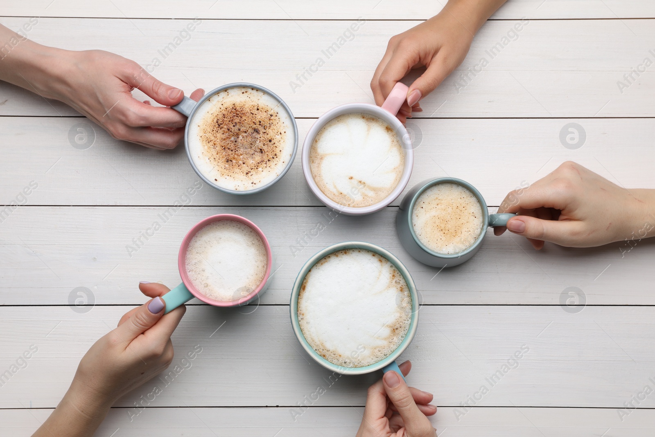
Find the distance between the gray cup at (190, 112) and the point at (649, 196). (in meters)
0.454

Please identify which of the gray cup at (190, 112) and the point at (646, 11) is nearest the camera.
gray cup at (190, 112)

Looking at this photo, what's the depth of the point at (5, 10)? (in meters)
0.540

Estimate depth: the point at (393, 188). (in meters)
0.489

From this vantage point, how far off is the point at (649, 196)? (in meters)
0.516

Could you tell me how far apart the point at (5, 10) and the point at (646, 11) really are? (in meters)
0.674

